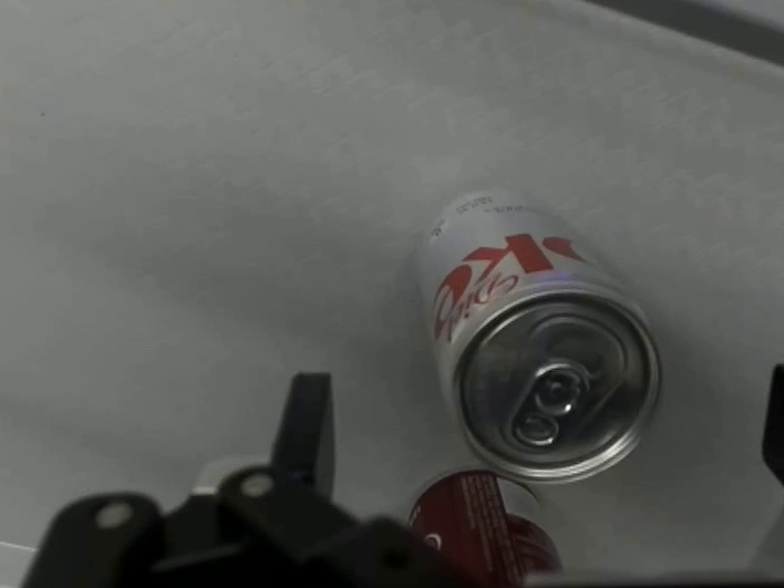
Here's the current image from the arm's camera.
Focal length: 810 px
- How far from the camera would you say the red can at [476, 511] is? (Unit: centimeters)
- 30.3 centimeters
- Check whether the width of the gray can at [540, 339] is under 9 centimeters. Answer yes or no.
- yes
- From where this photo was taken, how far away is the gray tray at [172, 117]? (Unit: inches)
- 10.8 inches
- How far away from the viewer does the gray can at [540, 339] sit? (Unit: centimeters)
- 19.7 centimeters
